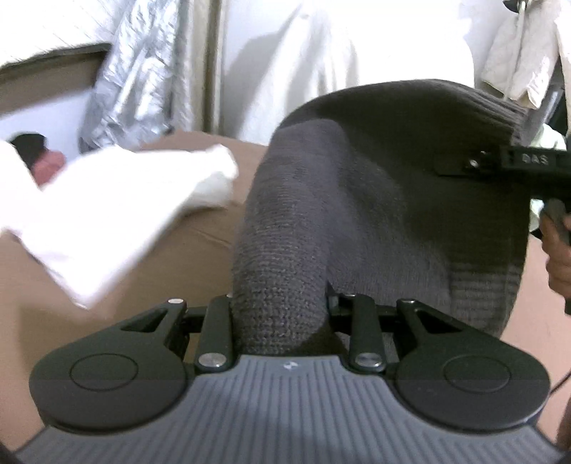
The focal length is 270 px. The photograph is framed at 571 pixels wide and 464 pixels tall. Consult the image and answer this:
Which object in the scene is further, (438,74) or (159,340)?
(438,74)

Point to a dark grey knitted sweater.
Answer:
[385,199]

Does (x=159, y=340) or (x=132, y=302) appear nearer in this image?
(x=159, y=340)

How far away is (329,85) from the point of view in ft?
2.401

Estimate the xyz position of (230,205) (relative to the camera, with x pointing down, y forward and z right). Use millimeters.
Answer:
(-63, 545, -125)

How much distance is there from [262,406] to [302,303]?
0.050 m

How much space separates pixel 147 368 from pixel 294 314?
5.4 cm

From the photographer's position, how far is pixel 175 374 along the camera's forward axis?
0.054 m

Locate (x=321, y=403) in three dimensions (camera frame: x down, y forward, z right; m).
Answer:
(0.036, 0.049, 0.007)

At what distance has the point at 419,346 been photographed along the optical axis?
0.216 feet

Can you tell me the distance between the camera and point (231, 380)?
0.182 ft

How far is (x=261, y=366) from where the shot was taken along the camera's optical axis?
6.2 cm

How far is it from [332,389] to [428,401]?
0.023 m

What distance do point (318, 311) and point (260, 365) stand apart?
41 millimetres

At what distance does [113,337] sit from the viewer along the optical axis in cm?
6.4

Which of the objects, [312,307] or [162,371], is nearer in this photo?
[162,371]

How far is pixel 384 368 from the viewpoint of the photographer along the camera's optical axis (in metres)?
0.061

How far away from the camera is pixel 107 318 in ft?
0.949

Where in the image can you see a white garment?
(118, 213)
